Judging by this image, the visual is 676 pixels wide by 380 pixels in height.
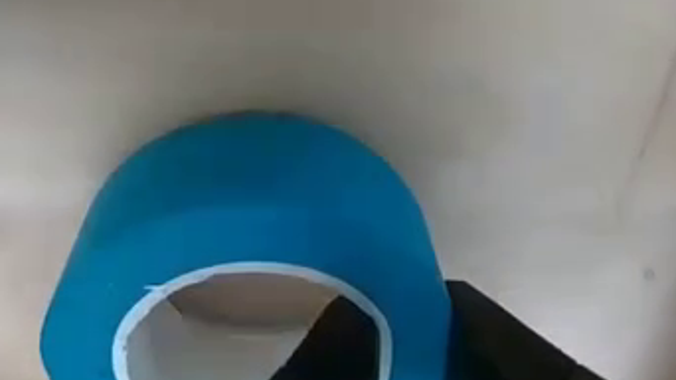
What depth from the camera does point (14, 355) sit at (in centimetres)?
14.1

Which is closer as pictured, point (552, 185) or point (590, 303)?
point (552, 185)

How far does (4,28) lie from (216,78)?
3.1 centimetres

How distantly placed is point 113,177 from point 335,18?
0.04 m

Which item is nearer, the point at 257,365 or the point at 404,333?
the point at 404,333

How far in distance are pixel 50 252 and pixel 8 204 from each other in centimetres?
1.2

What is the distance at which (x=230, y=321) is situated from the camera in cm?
12.8

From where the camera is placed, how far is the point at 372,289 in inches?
3.51

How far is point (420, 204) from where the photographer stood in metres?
0.12

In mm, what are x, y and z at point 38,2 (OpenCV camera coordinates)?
(-43, -27, 92)

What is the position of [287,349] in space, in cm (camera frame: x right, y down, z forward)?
(-1.0, 3.3, 13.2)

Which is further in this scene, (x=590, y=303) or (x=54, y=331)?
(x=590, y=303)

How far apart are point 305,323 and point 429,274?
0.05 metres

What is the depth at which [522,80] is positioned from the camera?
0.10 meters

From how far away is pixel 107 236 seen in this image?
0.289 feet

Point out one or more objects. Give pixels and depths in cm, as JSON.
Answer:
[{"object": "white core", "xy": [242, 268], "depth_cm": 8.6}]

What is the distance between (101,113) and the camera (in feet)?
0.34

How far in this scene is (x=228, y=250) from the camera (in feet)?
0.28
